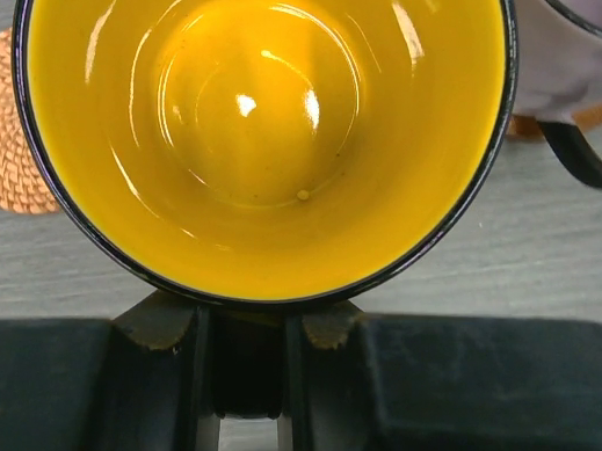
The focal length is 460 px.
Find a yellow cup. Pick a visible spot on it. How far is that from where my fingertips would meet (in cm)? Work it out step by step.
Where the fingertips would meet: at (247, 248), depth ≈ 14.9 cm
Yellow cup: at (266, 101), depth ≈ 13.0 cm
Forward = object depth - fingertip depth = 13.0 - 14.9 = -1.9 cm
Right of the fingertips ≈ 0.6 cm
Down from the fingertips ≈ -4.4 cm
Distance = sqrt(forward^2 + right^2 + down^2) = sqrt((-1.9)^2 + 0.6^2 + (-4.4)^2) = 4.8 cm
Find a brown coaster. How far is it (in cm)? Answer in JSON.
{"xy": [523, 128], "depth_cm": 20.2}
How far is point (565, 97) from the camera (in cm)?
16.1
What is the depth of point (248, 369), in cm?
9.1
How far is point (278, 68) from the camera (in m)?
0.129
